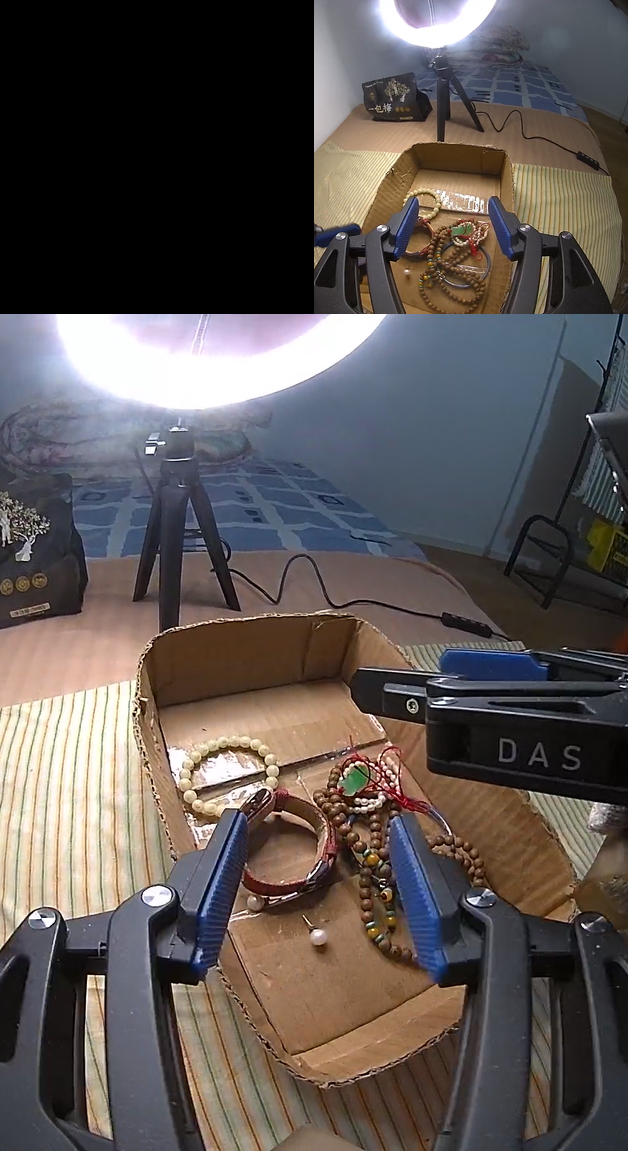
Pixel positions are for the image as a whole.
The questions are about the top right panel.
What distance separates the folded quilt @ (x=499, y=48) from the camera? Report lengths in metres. Maybe 0.750 m.
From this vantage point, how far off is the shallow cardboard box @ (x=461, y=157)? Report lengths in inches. Approximately 9.5 in.
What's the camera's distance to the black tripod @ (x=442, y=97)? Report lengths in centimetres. That's 27.0 cm.
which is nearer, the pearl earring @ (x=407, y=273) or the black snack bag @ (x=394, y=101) The pearl earring is closest.
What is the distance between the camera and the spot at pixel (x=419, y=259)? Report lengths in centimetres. Looks like 15.6 cm.
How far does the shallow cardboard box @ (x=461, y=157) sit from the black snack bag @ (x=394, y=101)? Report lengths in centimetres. Approximately 29.1 cm.
